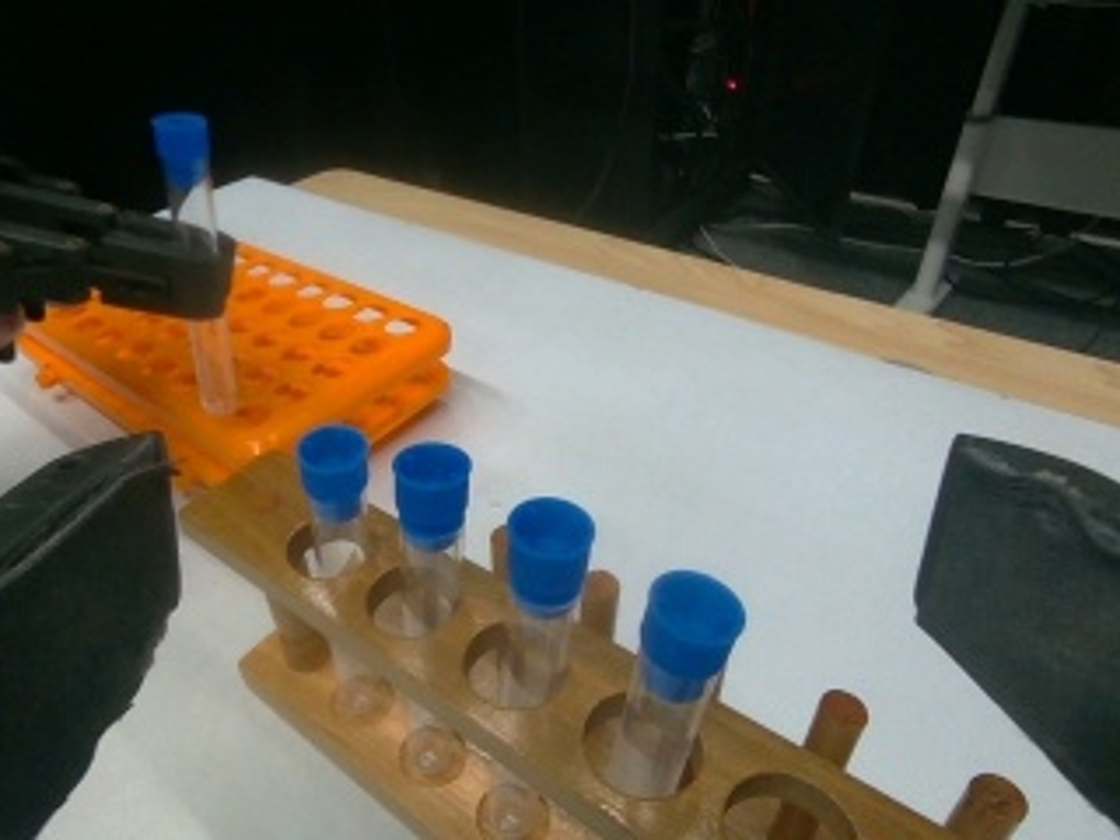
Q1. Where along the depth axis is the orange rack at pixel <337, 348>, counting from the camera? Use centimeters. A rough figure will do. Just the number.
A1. 35

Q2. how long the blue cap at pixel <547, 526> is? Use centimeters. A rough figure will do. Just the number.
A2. 2

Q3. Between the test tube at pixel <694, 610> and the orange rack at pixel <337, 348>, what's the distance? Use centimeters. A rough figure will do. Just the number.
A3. 25

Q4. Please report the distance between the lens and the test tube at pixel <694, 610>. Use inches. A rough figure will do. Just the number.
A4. 5

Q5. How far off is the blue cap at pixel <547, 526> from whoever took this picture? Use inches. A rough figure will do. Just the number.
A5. 6

